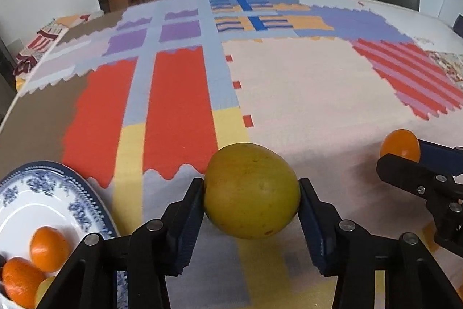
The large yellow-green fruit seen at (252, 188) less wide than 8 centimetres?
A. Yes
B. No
A
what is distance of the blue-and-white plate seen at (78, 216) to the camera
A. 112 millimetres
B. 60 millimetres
A
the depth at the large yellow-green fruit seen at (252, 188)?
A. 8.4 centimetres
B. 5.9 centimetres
A
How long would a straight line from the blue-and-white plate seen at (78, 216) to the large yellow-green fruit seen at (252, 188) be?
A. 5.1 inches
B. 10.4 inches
A
